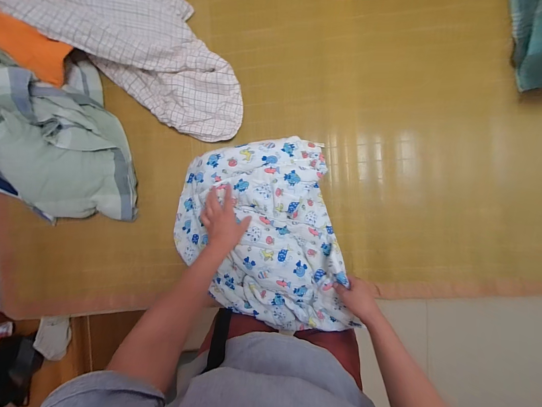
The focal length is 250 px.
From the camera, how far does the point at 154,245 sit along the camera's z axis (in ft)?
2.445

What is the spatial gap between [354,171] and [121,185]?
63.4 cm

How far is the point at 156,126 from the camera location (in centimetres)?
72.3

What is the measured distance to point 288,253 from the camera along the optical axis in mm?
650

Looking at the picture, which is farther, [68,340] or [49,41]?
[68,340]

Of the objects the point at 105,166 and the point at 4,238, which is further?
the point at 4,238

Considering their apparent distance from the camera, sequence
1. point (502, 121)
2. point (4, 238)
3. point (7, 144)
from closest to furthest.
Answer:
point (7, 144) → point (502, 121) → point (4, 238)

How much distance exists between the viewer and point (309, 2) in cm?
69.5

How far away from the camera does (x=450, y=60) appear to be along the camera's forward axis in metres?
0.659

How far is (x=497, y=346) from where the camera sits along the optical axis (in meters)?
1.660

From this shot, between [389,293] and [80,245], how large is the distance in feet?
3.104

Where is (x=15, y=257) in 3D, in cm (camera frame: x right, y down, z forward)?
(-79.3, 16.9, 77.0)

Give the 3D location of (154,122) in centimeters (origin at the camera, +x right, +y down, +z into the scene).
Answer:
(-34.0, -23.7, 72.2)

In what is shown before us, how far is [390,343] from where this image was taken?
455mm

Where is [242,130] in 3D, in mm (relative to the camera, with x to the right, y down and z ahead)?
(-80, -206, 699)

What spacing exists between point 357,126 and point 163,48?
0.562m

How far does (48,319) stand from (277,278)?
0.752 metres

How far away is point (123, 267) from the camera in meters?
0.744

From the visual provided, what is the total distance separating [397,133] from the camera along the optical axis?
2.247ft

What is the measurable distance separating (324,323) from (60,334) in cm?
83.5

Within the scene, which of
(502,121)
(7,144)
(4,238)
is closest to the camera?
(7,144)

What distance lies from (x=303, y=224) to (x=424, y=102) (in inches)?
18.26
